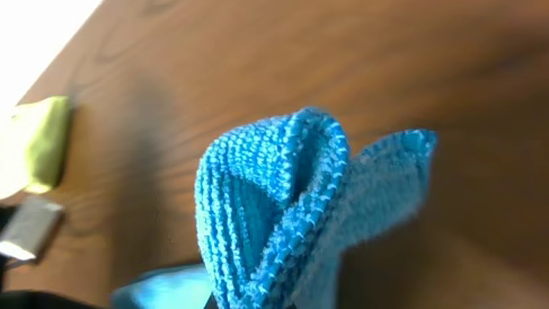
The depth of the spot at (9, 173) is 17.4 inches.
The spot at (217, 1) lies at roughly 12.0 inches from the camera.
The camera is separated from the spot at (543, 288) by 5.2 inches.
The camera depth at the spot at (71, 178) is 16.4 inches.
Of the spot at (463, 100) and the spot at (58, 93), the more remote from the camera is the spot at (58, 93).
